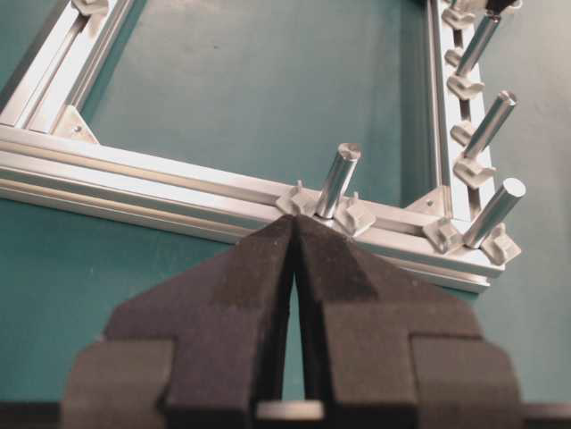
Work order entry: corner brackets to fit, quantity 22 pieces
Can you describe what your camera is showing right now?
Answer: A dark gripper points toward a frame of slotted silver metal bars on a dark teal surface, with several shiny cylindrical rods standing along the frame.
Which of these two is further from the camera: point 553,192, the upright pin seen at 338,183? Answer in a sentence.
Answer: The farther one is point 553,192.
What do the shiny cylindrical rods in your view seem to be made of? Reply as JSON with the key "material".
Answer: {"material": "metal"}
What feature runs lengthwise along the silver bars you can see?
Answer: Long straight grooves.
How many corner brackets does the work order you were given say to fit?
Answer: The work order says to fit 22 corner brackets.
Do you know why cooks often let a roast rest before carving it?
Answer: Resting lets the juices settle back through the meat, so less runs out when it is cut.
